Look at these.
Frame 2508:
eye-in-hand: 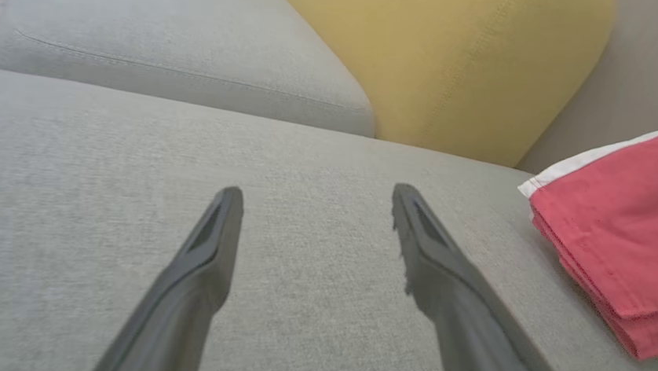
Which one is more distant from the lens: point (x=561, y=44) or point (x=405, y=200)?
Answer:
Point (x=561, y=44)
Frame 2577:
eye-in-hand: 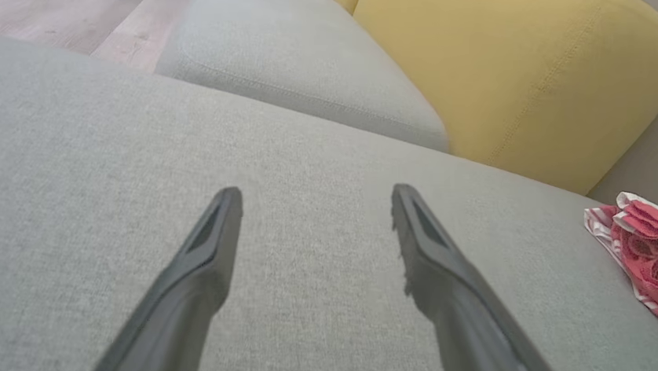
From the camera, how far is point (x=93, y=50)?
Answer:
~1171 millimetres
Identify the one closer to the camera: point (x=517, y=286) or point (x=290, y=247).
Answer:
Point (x=290, y=247)
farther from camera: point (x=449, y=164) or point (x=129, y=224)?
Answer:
Point (x=449, y=164)
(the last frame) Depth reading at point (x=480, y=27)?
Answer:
~822 millimetres
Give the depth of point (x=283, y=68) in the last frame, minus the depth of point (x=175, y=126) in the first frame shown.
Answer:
345 millimetres
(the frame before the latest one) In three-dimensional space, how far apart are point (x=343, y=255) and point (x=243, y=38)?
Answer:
~447 millimetres
